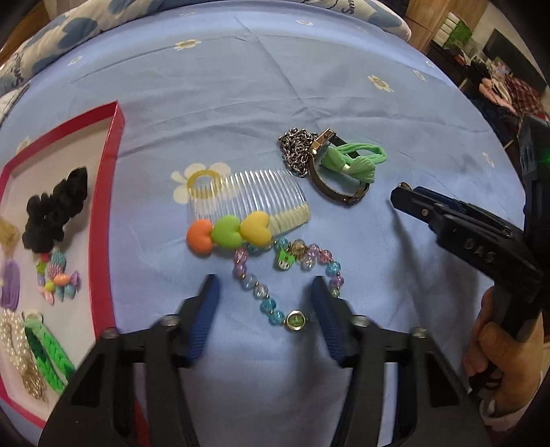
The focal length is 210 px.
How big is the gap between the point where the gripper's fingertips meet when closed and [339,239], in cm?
5.9

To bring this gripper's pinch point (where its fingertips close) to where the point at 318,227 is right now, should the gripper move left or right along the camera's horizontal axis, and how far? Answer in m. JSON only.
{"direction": "right", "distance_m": 0.037}

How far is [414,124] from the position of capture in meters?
0.23

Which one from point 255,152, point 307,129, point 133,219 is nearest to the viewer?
point 133,219

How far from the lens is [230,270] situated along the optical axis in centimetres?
12.5

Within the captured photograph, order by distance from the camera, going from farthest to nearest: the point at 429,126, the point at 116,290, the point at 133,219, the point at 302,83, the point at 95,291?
the point at 429,126 → the point at 302,83 → the point at 133,219 → the point at 116,290 → the point at 95,291

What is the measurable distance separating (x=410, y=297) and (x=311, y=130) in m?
0.17

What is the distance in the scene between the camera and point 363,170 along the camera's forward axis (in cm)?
14.7

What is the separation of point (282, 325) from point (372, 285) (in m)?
0.07

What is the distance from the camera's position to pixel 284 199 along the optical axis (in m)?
0.15

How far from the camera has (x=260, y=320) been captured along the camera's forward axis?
0.377ft

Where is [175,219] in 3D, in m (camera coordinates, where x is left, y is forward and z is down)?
(0.061, 0.134, -0.005)

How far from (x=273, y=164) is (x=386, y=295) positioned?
0.13m

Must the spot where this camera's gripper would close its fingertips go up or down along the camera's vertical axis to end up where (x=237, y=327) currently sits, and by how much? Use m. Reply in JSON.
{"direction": "down", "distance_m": 0.023}

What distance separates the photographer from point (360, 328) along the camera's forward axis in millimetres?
70

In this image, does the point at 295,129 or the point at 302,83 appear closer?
the point at 295,129

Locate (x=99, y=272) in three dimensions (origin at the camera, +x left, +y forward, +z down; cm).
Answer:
(10.0, 9.8, 2.8)

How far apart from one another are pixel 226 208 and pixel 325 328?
9.6 cm

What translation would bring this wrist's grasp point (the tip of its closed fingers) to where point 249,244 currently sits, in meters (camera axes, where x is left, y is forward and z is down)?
(0.010, 0.001, -0.024)

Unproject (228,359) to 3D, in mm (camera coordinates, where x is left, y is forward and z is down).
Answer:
(21, 103, 76)

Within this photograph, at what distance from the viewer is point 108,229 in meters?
0.12

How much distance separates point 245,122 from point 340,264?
0.14 metres

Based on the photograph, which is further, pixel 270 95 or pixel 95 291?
pixel 270 95

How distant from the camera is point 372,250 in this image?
0.14 m

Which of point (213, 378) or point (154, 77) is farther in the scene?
point (154, 77)

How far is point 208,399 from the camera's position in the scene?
90 mm

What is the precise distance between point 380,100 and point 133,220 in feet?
1.08
